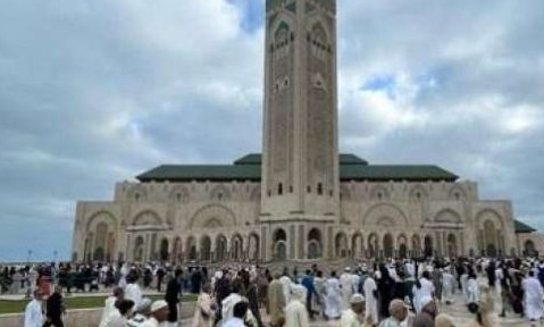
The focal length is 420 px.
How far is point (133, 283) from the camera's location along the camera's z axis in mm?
8656

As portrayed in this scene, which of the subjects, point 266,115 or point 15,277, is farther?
point 266,115

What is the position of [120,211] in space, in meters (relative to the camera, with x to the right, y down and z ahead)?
(-17.90, 5.90, 53.15)

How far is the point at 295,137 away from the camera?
3956cm

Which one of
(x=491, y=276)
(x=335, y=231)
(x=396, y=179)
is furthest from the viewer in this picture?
(x=396, y=179)

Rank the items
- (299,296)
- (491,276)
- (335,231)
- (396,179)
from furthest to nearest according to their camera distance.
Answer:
1. (396,179)
2. (335,231)
3. (491,276)
4. (299,296)

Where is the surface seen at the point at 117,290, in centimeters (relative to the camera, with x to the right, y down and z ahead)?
(-229, 192, 661)

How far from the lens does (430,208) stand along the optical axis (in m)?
49.8

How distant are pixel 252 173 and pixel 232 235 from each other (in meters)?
11.8

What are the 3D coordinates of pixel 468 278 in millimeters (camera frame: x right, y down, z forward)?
(6475, 3801, 12980)

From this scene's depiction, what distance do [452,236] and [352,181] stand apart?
46.6 feet

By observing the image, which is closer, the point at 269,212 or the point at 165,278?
the point at 165,278

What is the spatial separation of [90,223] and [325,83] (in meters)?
32.9

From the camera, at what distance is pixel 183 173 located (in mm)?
57225

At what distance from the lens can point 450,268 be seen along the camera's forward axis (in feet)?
65.4

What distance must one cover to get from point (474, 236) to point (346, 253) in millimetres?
17928

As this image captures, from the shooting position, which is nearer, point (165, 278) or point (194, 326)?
point (194, 326)

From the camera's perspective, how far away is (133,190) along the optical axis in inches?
2158

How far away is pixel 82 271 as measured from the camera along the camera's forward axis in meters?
22.2

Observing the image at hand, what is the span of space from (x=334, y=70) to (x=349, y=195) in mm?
16475

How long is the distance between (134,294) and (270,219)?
31.8m

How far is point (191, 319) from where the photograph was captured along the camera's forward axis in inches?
532

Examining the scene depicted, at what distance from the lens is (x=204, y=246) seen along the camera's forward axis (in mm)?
48270
